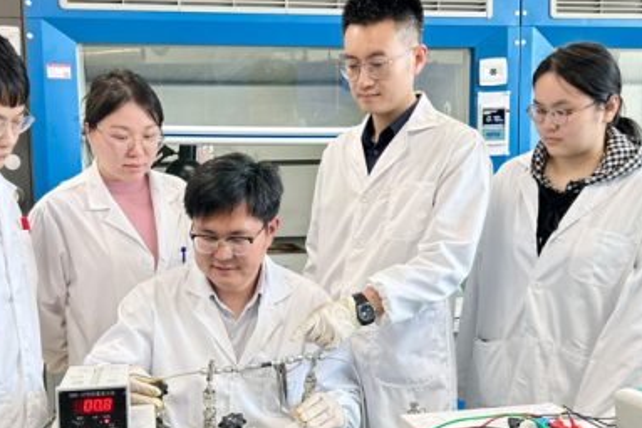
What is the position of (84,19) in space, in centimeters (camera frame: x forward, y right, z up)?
(253, -78, 64)

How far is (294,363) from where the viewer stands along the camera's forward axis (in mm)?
1634

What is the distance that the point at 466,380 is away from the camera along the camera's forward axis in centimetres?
227

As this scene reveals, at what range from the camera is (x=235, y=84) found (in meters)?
3.03

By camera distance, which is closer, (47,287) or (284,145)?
(47,287)

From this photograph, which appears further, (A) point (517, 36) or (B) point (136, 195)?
(A) point (517, 36)

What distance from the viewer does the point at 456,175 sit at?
6.44ft

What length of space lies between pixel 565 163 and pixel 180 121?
4.87ft

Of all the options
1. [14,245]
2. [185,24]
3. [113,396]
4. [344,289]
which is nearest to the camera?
[113,396]

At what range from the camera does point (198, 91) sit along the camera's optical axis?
2.98 meters

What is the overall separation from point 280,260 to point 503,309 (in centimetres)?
113

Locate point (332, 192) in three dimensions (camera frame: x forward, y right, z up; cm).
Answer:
(215, 3, 6)

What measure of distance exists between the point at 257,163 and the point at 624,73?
2.32 m

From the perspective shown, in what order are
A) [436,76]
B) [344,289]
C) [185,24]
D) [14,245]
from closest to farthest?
[14,245] → [344,289] → [185,24] → [436,76]

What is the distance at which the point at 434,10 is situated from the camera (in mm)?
2872

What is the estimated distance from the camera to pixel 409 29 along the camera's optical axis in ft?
6.42

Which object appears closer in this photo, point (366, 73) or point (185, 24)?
point (366, 73)

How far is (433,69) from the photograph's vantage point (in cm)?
317

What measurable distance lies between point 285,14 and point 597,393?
5.33ft

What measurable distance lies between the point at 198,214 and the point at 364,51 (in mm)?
638

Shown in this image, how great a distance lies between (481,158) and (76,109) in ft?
4.56

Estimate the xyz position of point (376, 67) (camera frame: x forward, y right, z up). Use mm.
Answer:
(1961, 136, 363)

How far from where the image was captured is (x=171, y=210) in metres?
2.14
